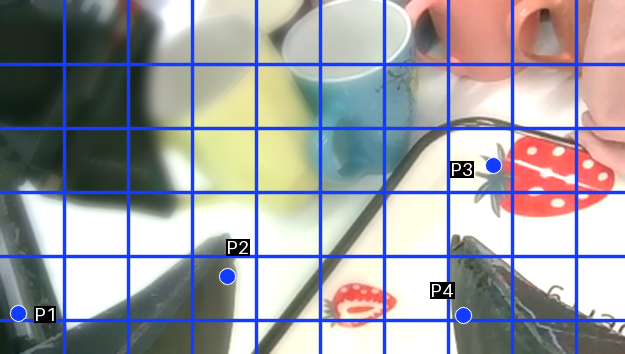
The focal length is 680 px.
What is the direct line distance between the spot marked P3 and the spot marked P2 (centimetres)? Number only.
33.7
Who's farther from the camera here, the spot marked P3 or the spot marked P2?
spot marked P3
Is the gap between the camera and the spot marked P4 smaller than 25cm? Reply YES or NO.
YES
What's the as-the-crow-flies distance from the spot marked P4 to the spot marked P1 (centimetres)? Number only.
44.8
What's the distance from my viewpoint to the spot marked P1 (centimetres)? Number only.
50.0
